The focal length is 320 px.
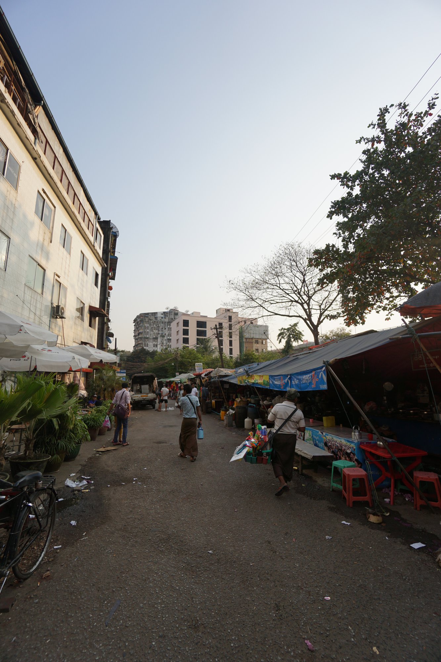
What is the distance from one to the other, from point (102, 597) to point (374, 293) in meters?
11.9

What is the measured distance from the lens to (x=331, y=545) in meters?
3.90

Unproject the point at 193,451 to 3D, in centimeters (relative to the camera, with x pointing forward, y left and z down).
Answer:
(830, 72, 318)

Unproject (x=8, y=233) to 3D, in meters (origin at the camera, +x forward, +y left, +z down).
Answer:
(11.15, 7.49, -3.44)

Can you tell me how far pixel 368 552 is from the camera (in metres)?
3.75

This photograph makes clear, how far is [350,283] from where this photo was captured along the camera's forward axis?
39.7ft

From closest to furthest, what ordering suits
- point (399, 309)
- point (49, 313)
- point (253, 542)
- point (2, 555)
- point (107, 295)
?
point (2, 555), point (253, 542), point (399, 309), point (49, 313), point (107, 295)

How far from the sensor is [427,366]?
7.32 m

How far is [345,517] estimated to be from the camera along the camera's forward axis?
4742 millimetres

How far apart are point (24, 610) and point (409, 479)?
16.1 feet

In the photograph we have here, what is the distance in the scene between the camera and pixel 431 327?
19.0ft

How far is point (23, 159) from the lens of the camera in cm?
1227

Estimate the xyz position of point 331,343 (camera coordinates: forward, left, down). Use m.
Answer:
(9.68, -3.39, 0.38)

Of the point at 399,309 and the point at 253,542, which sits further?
the point at 399,309

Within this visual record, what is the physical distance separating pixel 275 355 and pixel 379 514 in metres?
54.5

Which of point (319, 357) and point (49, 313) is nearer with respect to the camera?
point (319, 357)

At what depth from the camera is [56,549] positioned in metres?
3.82

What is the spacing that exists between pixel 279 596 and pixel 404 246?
10597mm

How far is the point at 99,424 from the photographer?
11484 mm

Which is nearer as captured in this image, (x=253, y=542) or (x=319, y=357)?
(x=253, y=542)

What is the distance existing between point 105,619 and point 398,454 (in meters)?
4.66

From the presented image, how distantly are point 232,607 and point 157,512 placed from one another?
2.40 m

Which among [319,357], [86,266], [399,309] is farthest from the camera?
[86,266]
